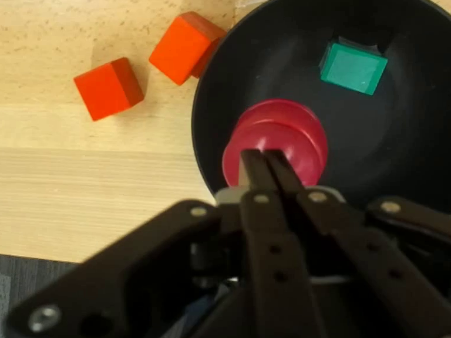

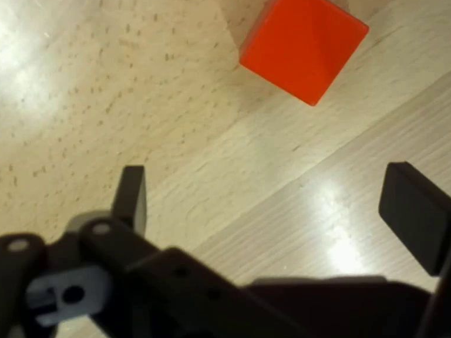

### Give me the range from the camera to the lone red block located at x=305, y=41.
roughly 166mm

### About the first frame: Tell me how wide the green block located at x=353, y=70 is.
roughly 24mm

